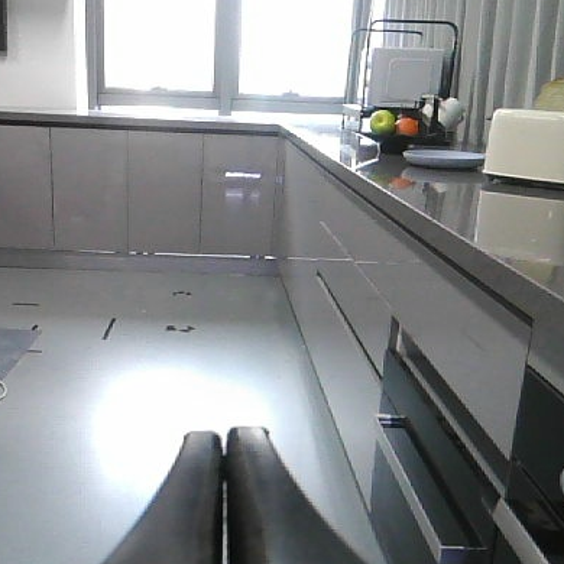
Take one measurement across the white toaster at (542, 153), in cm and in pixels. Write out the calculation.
Real size ~ 14.7 cm
Endpoints: (540, 183), (546, 111)
Size in the image = sqrt((546 - 540)**2 + (183 - 111)**2) = 72 px
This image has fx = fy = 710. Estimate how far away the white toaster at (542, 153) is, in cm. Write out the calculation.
Distance from the camera = focal length * real size / size in the image = 710 * 14.7 / 72 = 145.0 cm
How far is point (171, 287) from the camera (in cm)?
368.8
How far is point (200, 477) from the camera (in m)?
0.098
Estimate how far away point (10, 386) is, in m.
2.416
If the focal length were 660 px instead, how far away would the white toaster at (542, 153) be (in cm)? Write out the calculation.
Distance from the camera = focal length * real size / size in the image = 660 * 14.7 / 72 = 134.8 cm
